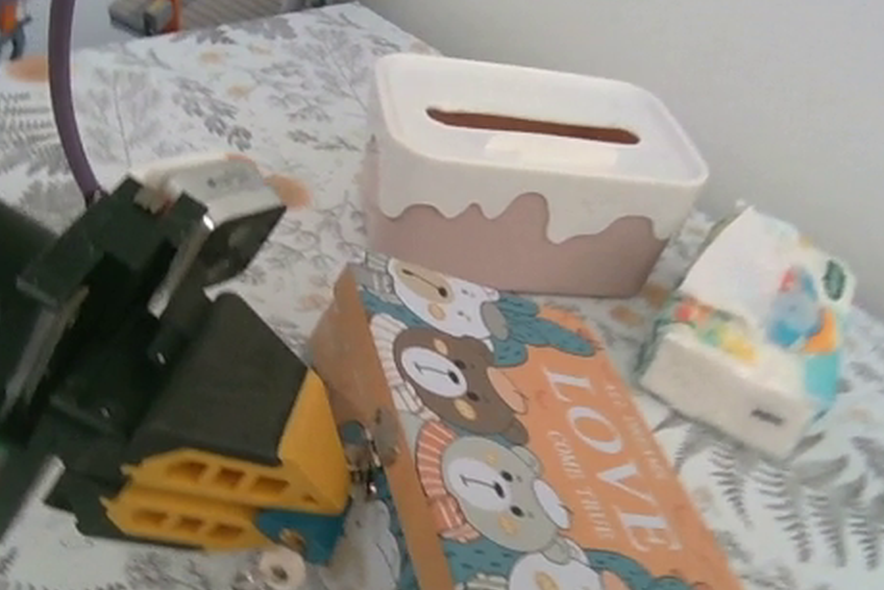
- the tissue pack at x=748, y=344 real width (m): 0.10
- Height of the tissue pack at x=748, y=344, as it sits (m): 0.07
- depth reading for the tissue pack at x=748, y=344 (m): 0.39
